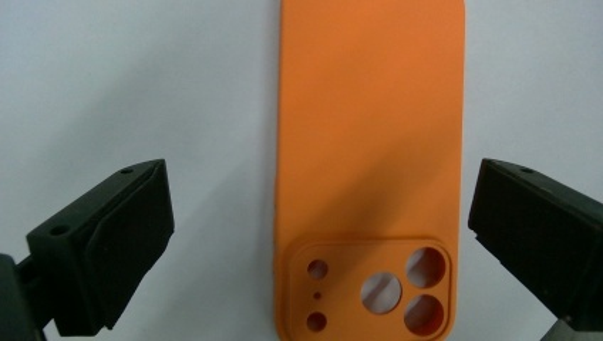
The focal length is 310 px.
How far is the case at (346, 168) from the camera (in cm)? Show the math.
Physical size ≈ 7.6 cm
Edge pixels: (278, 167), (460, 172)
Size in the image = √((460 - 278)² + (172 - 167)²) = 182 px
Distance from the camera = focal length · physical size / size in the image = 310 · 7.6 / 182 = 12.9 cm
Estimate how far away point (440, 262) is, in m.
0.13
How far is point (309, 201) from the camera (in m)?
0.12
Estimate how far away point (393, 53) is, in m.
0.12
